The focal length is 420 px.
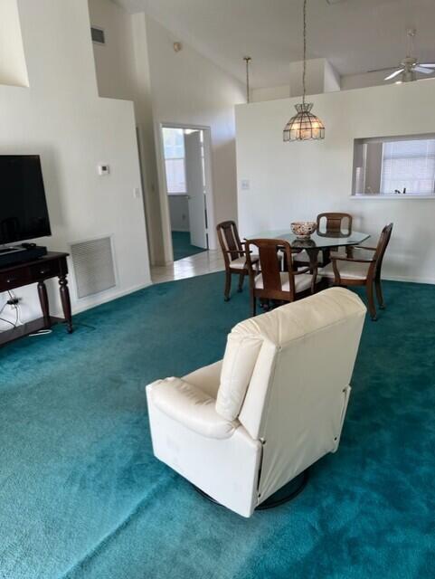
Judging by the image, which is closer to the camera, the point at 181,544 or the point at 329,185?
the point at 181,544

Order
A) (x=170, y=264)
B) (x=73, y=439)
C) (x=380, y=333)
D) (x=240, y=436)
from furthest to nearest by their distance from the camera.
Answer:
(x=170, y=264) → (x=380, y=333) → (x=73, y=439) → (x=240, y=436)

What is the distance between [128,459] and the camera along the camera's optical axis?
217 cm

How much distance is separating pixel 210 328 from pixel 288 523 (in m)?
2.26

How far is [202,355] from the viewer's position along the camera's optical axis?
3.32 m

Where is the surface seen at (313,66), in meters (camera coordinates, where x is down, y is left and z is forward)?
(-3.36, -1.45, 6.32)

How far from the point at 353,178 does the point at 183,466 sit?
4.48 metres

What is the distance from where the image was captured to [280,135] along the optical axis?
18.2ft

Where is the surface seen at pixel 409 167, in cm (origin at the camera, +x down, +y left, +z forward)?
(-205, -323, 705)

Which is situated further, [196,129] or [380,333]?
[196,129]

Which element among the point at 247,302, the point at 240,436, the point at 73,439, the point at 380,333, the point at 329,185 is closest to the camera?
the point at 240,436

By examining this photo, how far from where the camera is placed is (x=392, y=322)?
382cm

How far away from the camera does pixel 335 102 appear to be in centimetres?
512

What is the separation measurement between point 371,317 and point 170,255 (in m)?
3.62

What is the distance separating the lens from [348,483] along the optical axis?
195 cm

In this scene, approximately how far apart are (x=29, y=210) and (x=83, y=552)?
110 inches

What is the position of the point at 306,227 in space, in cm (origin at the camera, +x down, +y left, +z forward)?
(-60, -85, 403)

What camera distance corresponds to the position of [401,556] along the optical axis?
62.1 inches

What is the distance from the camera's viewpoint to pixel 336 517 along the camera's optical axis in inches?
69.2

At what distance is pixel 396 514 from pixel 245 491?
0.69 m

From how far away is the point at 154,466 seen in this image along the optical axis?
2.11 meters

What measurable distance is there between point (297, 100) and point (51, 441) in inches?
192

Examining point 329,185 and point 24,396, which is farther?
point 329,185
